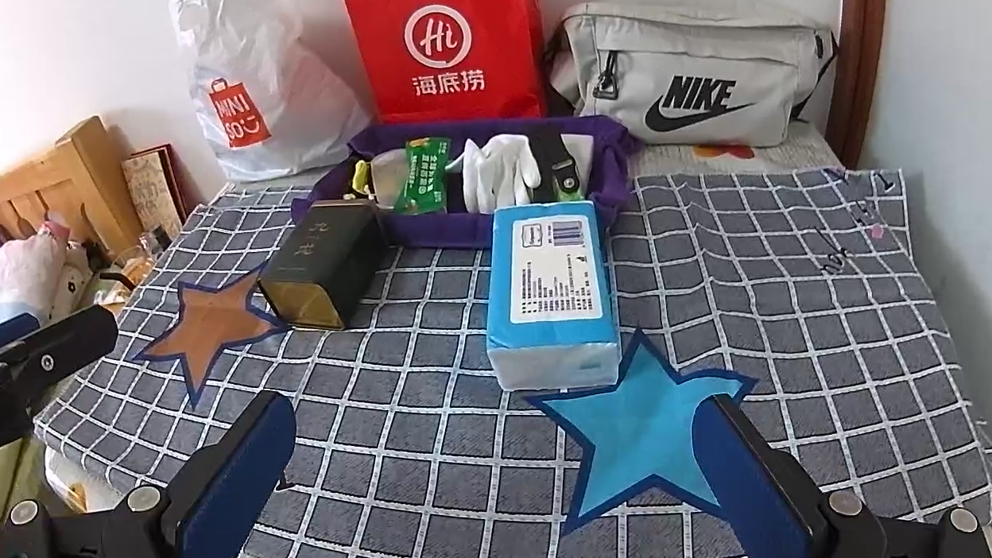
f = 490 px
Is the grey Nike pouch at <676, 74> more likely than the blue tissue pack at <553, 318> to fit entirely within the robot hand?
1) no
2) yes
1) no
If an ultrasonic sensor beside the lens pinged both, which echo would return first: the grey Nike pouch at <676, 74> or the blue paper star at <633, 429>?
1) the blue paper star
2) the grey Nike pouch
1) the blue paper star
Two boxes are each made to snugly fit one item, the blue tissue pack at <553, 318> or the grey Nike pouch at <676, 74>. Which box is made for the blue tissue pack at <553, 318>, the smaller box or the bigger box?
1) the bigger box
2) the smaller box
2) the smaller box
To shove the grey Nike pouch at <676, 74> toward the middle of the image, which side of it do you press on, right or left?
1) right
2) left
1) right
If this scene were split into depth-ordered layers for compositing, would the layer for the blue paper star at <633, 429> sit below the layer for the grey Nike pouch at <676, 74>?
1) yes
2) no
2) no
